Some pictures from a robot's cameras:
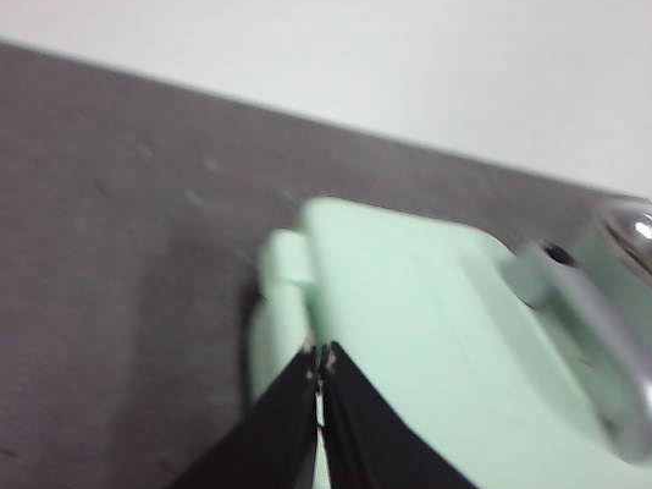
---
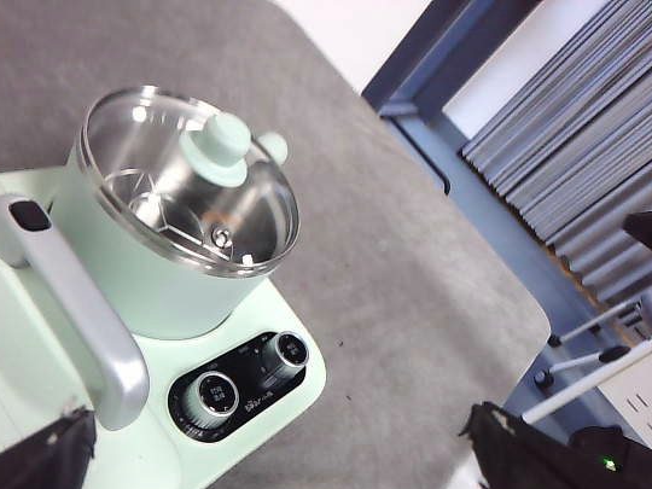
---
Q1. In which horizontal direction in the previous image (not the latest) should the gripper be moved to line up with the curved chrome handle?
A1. right

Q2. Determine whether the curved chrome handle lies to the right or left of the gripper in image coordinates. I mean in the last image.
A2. left

